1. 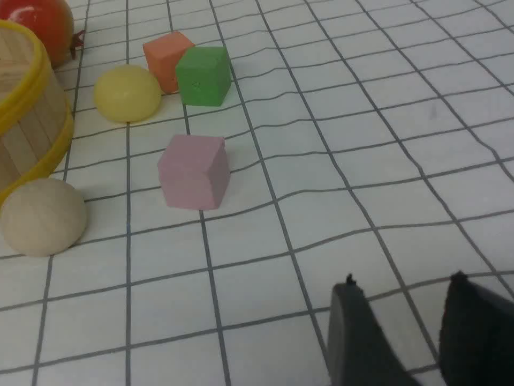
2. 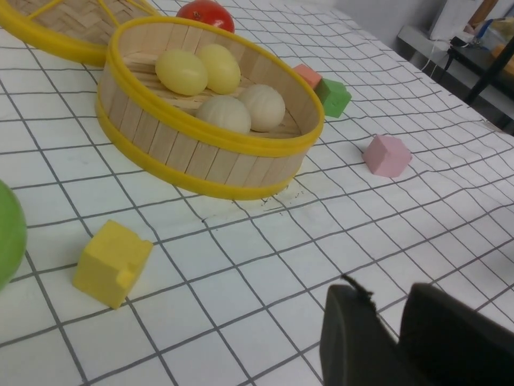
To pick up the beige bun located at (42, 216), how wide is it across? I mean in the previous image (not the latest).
5.4 cm
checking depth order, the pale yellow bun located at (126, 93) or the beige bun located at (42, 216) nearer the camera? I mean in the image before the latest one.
the beige bun
